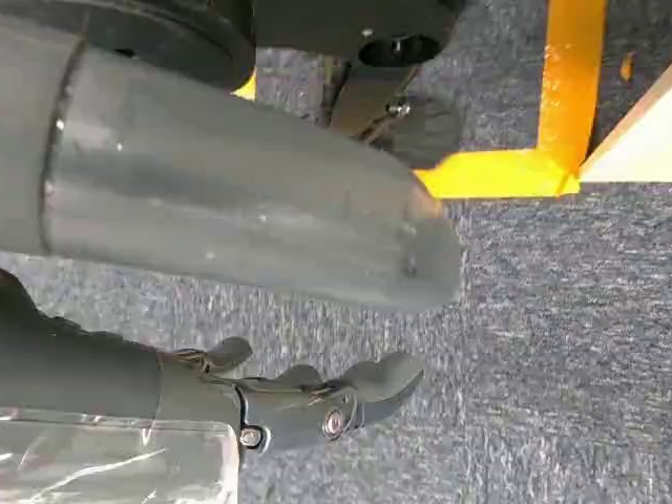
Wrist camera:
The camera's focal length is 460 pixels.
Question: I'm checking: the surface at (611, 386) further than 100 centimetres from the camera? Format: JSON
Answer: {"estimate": false}

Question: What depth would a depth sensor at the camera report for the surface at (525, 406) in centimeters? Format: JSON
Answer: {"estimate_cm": 60.8}

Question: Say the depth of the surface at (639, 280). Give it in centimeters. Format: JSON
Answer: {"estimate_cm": 56.8}

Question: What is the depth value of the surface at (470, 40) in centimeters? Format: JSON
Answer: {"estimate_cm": 61.9}

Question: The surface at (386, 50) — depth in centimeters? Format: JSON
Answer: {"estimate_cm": 28.2}

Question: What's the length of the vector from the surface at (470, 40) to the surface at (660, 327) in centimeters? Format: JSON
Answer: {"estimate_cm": 42.7}

